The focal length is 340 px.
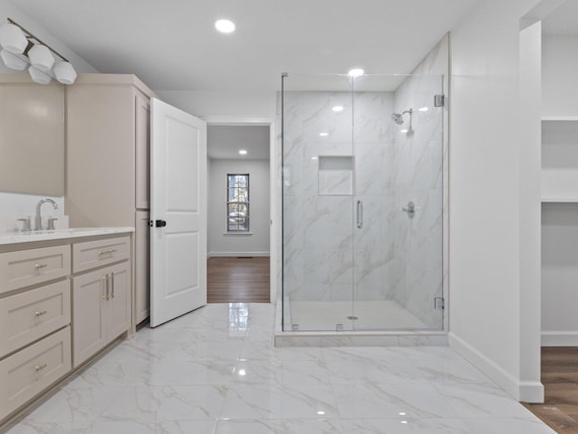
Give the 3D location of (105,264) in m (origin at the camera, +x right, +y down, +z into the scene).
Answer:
(-1.25, 0.32, 2.33)

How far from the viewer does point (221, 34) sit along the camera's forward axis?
104 inches

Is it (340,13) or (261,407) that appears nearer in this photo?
(261,407)

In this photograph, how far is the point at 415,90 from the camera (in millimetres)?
2898

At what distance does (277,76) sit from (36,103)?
6.79 feet

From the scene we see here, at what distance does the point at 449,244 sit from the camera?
2.60m

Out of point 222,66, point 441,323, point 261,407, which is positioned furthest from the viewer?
point 222,66

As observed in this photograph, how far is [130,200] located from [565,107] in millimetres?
3358

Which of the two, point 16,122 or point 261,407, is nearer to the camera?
point 261,407

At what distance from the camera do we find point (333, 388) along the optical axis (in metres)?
1.90

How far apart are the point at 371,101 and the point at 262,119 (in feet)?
4.52

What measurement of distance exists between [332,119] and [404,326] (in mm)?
1818

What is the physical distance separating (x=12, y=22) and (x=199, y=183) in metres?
1.82

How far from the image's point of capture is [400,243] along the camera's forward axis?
3.00m

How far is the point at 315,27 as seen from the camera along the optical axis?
2.54 m

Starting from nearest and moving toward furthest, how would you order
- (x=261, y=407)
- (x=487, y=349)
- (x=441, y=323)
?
(x=261, y=407)
(x=487, y=349)
(x=441, y=323)

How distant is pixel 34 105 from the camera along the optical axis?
2430 millimetres

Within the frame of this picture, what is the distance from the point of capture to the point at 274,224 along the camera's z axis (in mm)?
3884

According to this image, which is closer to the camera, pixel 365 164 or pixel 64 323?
pixel 64 323

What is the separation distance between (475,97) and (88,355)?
9.70ft

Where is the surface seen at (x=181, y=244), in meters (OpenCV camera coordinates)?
(-1.03, 0.26, 3.28)

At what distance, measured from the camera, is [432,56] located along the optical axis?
2.88 metres

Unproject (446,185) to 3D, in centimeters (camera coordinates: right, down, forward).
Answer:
(122, -24, 263)
